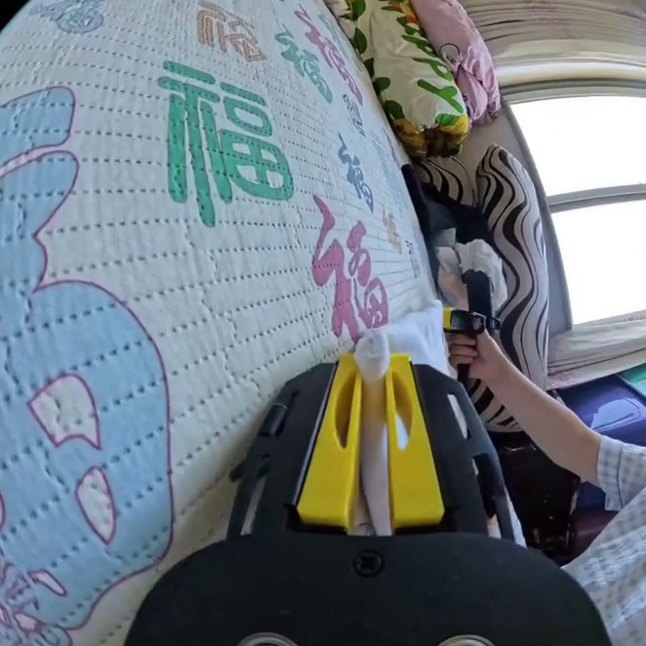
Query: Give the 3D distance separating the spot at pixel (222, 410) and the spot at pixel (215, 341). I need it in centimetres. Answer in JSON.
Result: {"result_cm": 3.1}
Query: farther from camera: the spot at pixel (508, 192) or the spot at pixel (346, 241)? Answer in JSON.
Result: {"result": "spot at pixel (508, 192)"}
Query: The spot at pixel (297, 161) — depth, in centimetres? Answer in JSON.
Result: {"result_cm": 21.0}
